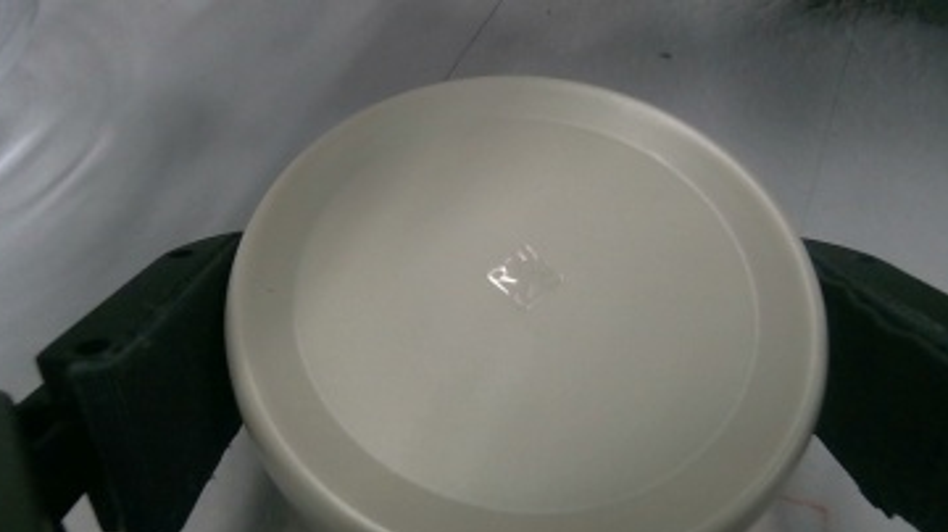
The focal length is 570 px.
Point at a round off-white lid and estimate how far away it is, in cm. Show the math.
Pixel: (527, 325)
Edges: (227, 331), (822, 331)
Span in pixels = 822 − 227 = 595 px
Real span ≈ 7.7 cm
Depth = focal length × real span ÷ span in pixels = 570 × 7.7 ÷ 595 = 7.4 cm
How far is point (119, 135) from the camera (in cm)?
13.1
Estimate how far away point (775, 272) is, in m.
0.08
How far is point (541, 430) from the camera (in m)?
0.07
